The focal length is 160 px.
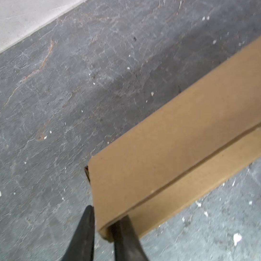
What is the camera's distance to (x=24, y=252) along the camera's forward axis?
24.0 cm

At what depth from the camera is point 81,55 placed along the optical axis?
0.321 m

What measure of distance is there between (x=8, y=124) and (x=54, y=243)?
0.231 m

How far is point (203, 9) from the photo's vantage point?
315 millimetres

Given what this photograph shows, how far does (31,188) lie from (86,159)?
0.112m

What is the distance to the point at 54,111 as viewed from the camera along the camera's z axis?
0.966 feet

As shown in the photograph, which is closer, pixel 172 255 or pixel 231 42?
pixel 172 255

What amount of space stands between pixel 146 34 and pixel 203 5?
0.360 ft

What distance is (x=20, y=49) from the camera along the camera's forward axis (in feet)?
1.142

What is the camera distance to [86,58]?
317 mm

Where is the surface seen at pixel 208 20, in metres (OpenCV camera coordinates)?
(0.135, -0.185, 0.308)

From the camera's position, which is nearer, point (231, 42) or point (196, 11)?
point (231, 42)

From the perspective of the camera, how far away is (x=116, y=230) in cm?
8.3

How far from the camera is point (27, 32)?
36.2cm

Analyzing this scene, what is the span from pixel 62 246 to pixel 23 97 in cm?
27.5

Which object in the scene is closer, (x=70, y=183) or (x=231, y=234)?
(x=231, y=234)

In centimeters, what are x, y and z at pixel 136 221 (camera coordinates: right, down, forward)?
(0.3, 6.2, 12.2)
